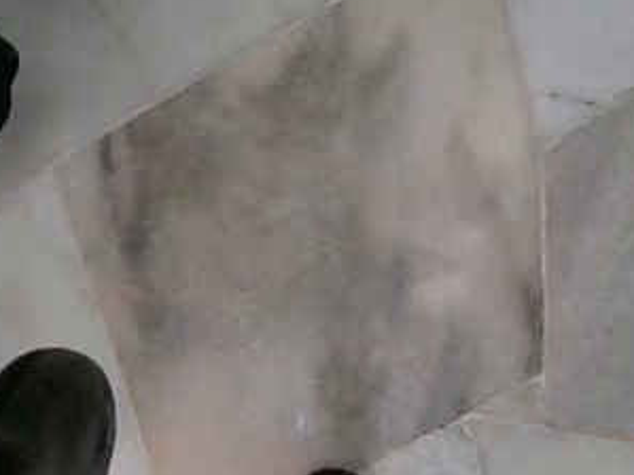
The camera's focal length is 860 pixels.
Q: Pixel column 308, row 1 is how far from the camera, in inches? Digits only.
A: 26.3
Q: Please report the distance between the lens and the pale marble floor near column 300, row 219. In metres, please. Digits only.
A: 0.647
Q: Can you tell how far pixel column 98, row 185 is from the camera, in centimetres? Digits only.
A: 65.6
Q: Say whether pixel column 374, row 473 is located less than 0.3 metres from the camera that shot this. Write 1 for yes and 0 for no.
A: 0
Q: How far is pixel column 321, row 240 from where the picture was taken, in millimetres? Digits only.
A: 644
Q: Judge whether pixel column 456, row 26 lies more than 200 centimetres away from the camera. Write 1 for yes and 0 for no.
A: 0
